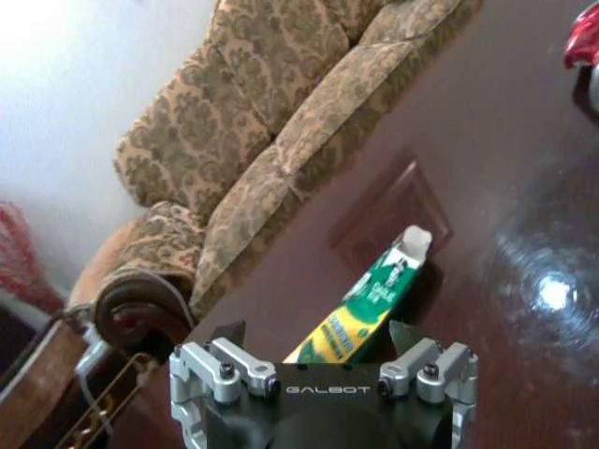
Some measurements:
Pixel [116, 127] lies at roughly 1.80 m from the camera.
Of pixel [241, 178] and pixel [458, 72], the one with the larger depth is pixel [241, 178].
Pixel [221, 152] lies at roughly 1.58 m from the camera.
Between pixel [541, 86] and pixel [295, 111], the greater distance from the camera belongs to pixel [295, 111].
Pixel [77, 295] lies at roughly 1.58 m from the camera.
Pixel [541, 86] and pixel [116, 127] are 2.02 m apart.
